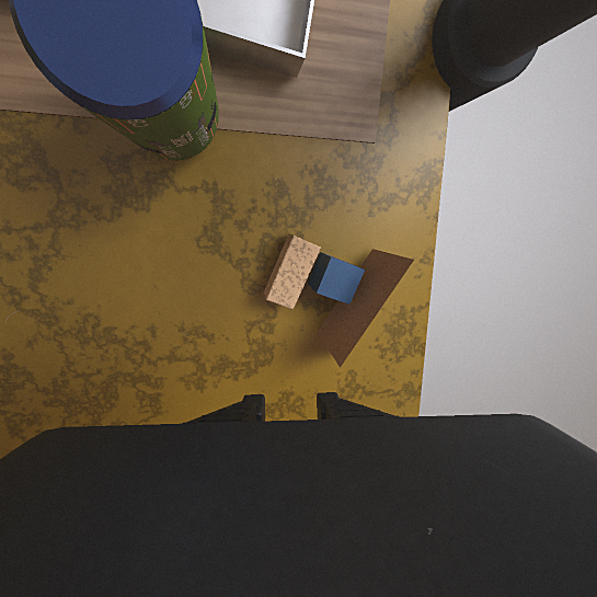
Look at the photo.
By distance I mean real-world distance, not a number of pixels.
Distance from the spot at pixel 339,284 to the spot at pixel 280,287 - 5.1 centimetres
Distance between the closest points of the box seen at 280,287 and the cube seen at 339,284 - 0.9 centimetres
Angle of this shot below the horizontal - 69°
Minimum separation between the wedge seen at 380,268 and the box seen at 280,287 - 4.5 centimetres
